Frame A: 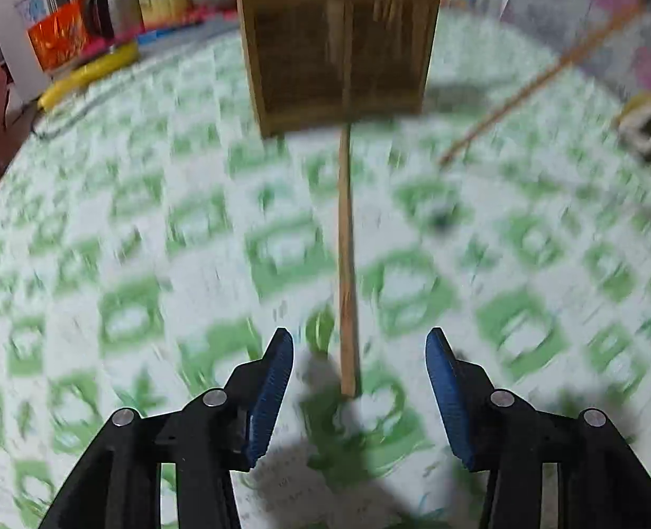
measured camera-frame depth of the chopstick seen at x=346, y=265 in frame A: 168 millimeters
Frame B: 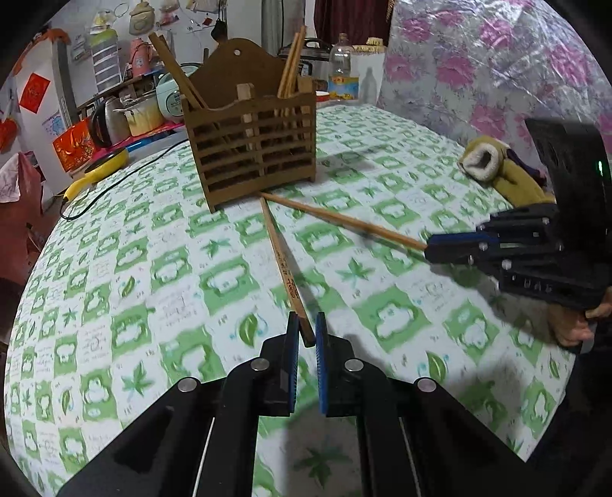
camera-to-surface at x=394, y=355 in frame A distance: 139 millimeters
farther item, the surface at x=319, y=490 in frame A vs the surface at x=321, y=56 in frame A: The surface at x=321, y=56 in frame A
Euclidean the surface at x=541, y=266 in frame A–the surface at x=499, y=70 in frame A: 327 millimeters
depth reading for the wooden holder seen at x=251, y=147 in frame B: 228 millimeters
